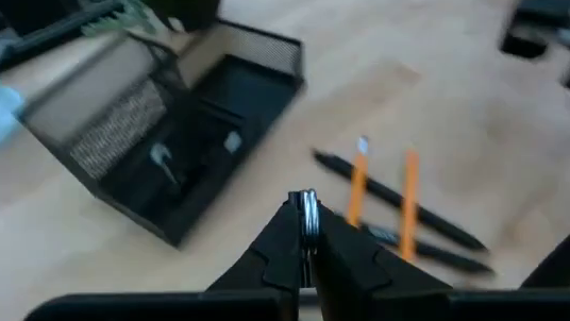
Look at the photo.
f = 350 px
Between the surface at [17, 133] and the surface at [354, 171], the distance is 348 millimeters.
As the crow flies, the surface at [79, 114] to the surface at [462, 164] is 301 millimeters.
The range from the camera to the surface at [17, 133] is 348 millimeters.
